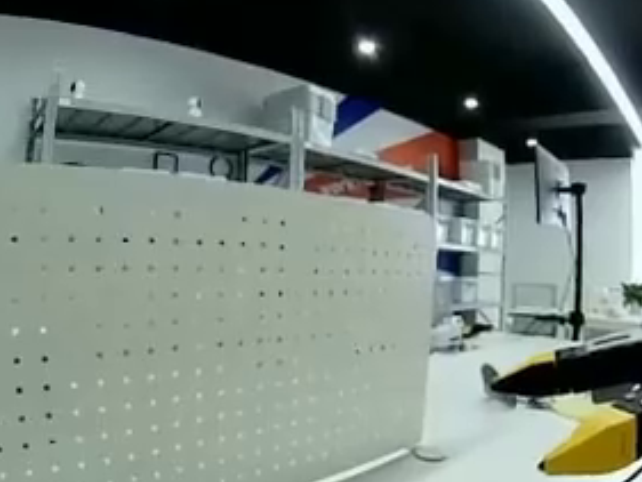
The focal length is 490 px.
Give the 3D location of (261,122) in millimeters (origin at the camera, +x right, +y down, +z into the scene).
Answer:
(-416, -862, 3397)

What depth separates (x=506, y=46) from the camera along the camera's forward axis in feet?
12.34

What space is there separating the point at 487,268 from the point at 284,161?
2.75m

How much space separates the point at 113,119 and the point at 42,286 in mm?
2274

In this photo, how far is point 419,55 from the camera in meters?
4.00

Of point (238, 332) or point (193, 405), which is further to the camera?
point (238, 332)

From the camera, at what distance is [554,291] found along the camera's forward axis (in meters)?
4.16

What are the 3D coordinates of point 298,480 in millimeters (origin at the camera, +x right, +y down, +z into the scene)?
(-26, 295, 544)

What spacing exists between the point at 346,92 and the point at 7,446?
4196mm

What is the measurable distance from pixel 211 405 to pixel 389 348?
285mm

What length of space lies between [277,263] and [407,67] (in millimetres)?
4133

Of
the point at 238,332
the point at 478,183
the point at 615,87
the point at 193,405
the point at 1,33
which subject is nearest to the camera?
the point at 193,405

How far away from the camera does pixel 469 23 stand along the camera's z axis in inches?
136.17

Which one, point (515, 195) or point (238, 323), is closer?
point (238, 323)

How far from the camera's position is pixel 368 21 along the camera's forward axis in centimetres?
347.2

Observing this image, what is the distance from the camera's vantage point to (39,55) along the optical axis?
2.43 metres

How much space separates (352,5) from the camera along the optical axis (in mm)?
3260

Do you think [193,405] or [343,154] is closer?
[193,405]

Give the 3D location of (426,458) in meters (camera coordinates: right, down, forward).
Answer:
(0.165, 0.325, 0.670)

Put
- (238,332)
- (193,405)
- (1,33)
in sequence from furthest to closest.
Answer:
(1,33) > (238,332) > (193,405)

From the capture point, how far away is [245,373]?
1.629ft

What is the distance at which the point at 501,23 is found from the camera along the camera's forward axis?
3.40 metres

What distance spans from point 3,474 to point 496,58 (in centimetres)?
450.6
